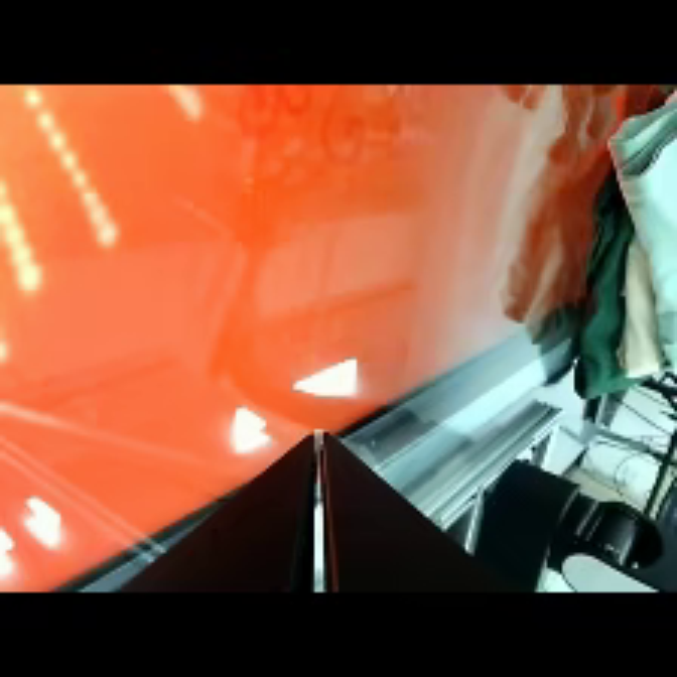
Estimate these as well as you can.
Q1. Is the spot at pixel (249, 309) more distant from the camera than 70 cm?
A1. no

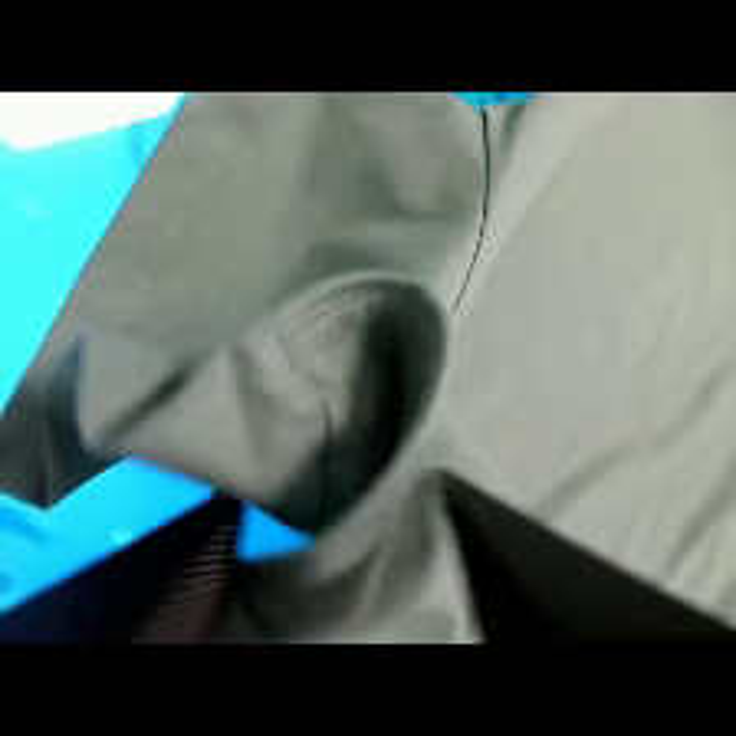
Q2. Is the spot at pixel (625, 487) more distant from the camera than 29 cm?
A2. yes

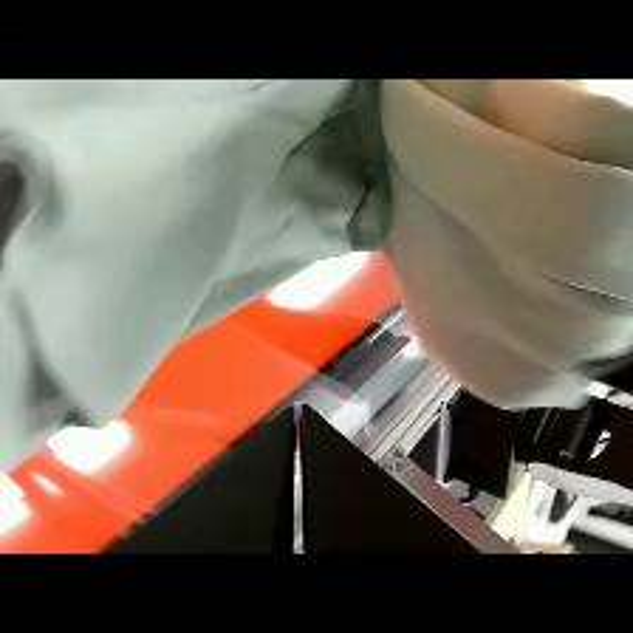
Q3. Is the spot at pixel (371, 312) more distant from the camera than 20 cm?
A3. yes

